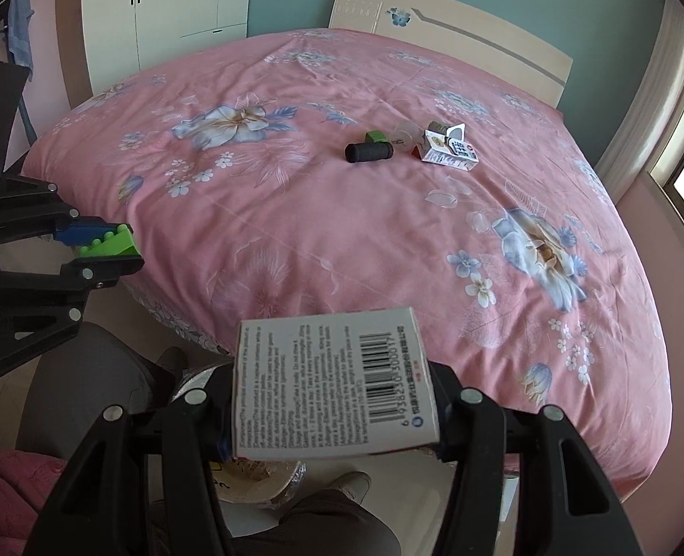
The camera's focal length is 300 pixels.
Question: Point to the close white box, then give the depth in mm.
Answer: (333, 386), 77 millimetres

Question: Is the surface at (342, 470) in excess of 400 millimetres from the lens?
Answer: Yes.

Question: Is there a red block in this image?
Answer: No.

